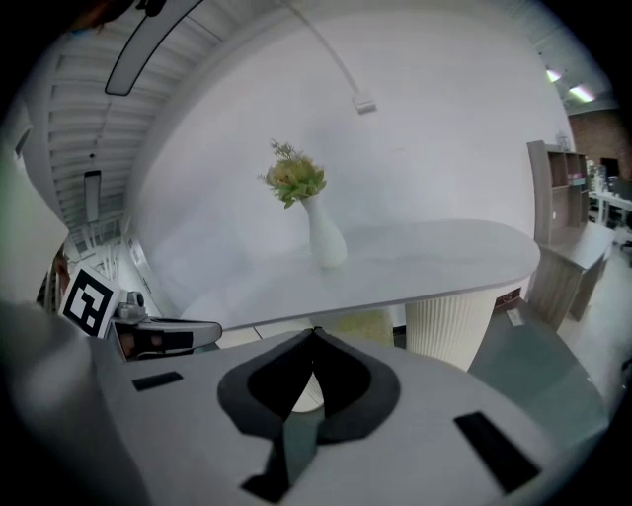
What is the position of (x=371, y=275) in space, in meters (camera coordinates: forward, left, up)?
(0.267, -0.106, -0.037)

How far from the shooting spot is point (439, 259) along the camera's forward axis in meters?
0.221

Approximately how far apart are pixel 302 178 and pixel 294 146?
0.470 metres

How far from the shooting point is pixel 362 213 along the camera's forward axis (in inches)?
26.09

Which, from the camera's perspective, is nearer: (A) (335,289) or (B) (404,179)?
(A) (335,289)

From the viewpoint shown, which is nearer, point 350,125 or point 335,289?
point 335,289

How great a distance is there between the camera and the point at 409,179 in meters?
0.556

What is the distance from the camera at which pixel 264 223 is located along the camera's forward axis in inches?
31.79

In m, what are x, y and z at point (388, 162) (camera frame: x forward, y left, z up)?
(0.556, -0.324, 0.406)

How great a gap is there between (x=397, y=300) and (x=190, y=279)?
1.685 m

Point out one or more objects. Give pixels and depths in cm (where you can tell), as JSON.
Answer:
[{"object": "stool", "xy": [357, 326]}, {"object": "tabletop", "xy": [425, 257], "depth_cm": 24.7}]

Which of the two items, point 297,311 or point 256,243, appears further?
point 256,243

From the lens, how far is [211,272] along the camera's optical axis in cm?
107.0

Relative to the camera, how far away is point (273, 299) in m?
0.317

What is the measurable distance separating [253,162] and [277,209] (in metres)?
0.299

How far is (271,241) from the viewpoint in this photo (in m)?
0.835

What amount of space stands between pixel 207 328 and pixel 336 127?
823 mm

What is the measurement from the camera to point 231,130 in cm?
66.1
